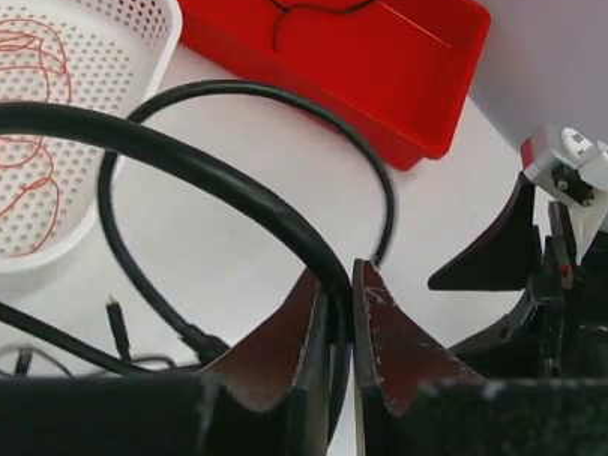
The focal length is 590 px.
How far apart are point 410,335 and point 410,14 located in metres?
0.826

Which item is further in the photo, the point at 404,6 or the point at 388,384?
the point at 404,6

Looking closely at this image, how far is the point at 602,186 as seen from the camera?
1.058ft

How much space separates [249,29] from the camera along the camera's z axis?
2.434ft

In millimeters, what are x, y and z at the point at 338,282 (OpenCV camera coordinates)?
(7, 11, 122)

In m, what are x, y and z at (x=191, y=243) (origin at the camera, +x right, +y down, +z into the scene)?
(-0.112, 0.015, 0.607)

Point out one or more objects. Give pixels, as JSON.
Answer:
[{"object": "thick black cable", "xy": [165, 146]}]

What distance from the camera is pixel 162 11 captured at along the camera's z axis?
620mm

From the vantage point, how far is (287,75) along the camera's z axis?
0.655 meters

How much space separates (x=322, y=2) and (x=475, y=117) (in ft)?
0.885

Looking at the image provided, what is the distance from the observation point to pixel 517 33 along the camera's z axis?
0.807 meters

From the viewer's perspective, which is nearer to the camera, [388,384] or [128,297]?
[388,384]

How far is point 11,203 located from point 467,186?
0.527 metres

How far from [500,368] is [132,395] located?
14.40 inches

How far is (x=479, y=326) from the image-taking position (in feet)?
2.241

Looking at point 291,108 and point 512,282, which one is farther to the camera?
point 291,108

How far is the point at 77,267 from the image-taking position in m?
0.561

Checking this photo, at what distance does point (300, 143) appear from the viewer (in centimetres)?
69.9
